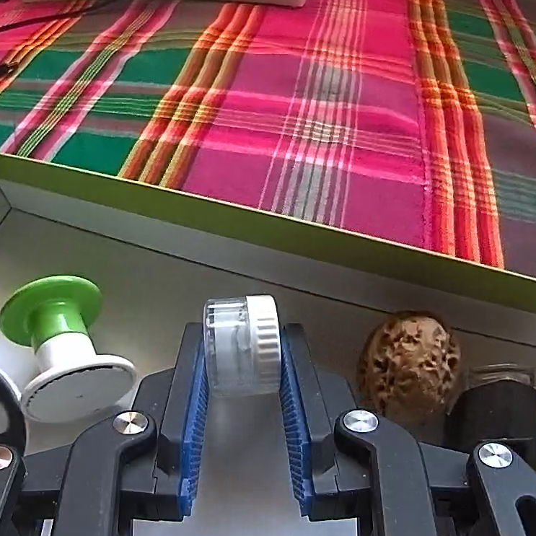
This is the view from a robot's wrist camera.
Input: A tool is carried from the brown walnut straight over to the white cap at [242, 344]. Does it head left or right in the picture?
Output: Left.
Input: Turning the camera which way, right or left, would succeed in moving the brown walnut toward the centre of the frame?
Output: Right.
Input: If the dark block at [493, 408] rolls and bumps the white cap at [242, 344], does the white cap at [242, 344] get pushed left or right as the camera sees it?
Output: Left.
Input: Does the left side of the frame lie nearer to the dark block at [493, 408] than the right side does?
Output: No.
